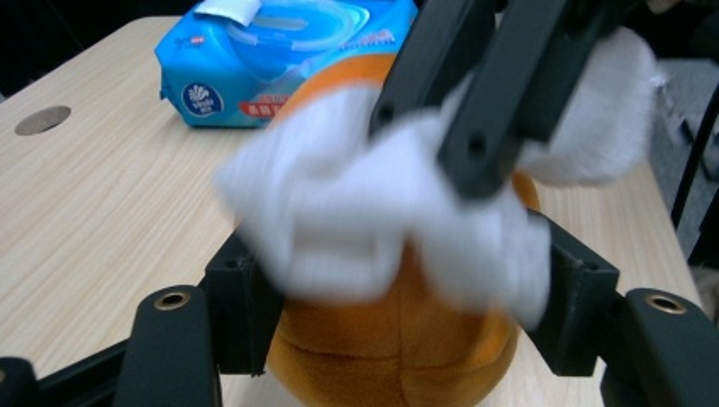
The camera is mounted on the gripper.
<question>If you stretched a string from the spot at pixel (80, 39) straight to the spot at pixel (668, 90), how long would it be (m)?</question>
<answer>It's about 2.006 metres.</answer>
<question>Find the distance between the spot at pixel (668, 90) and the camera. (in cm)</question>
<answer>The depth is 125.2 centimetres.</answer>
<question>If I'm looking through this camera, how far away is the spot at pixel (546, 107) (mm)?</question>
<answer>61 millimetres from the camera.</answer>
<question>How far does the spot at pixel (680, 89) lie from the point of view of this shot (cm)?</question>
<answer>That's 124.9 centimetres.</answer>
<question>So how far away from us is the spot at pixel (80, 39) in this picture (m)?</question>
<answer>Looks like 1.220 metres.</answer>
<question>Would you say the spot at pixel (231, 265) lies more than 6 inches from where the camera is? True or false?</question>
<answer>False</answer>
